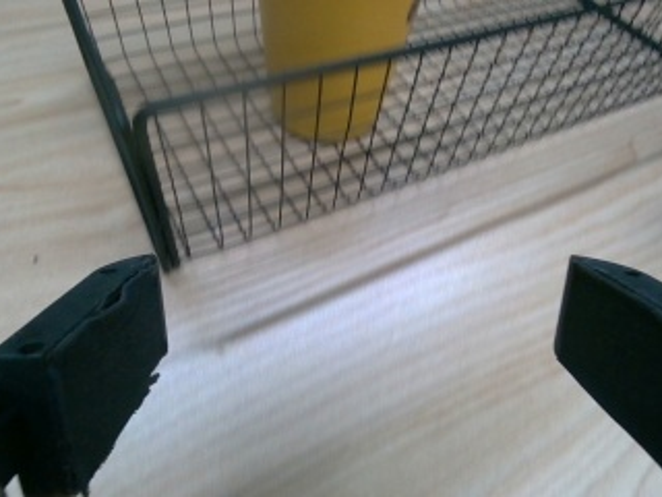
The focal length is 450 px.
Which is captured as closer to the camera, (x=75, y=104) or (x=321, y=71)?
(x=321, y=71)

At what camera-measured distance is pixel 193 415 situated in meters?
0.151

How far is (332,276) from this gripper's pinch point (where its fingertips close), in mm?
75

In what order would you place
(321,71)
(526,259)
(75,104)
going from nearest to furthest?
(321,71), (526,259), (75,104)

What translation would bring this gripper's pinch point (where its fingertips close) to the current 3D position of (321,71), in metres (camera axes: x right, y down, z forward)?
(-0.008, -0.061, 0.022)

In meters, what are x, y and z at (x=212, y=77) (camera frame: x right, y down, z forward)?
(-0.068, -0.098, 0.254)

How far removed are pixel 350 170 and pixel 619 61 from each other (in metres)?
0.225

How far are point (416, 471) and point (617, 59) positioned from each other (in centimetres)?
30.9

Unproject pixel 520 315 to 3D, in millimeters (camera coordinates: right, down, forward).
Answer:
(78, 28, 189)

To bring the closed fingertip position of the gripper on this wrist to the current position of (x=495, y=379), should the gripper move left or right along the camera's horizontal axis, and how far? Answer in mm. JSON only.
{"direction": "right", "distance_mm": 57}

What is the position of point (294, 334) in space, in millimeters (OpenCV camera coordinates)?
(-14, 33, 172)

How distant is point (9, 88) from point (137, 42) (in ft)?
0.247

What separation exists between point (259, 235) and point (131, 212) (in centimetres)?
5.8

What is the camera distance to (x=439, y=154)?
23.9cm

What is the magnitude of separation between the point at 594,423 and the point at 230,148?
194mm

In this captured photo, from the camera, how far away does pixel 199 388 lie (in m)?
0.157

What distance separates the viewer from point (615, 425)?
16.7 cm

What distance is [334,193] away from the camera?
21.5cm

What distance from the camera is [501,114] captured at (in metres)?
0.263

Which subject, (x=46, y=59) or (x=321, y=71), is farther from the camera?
(x=46, y=59)

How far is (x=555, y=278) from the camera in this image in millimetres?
202

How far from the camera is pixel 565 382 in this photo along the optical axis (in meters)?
0.174

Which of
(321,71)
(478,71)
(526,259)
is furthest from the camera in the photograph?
(478,71)

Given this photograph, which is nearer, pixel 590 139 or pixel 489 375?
pixel 489 375

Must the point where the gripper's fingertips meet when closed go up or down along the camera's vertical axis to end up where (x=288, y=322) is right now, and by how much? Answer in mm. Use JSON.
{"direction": "down", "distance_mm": 21}

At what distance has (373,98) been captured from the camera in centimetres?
21.7

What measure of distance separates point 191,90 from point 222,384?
0.544 feet
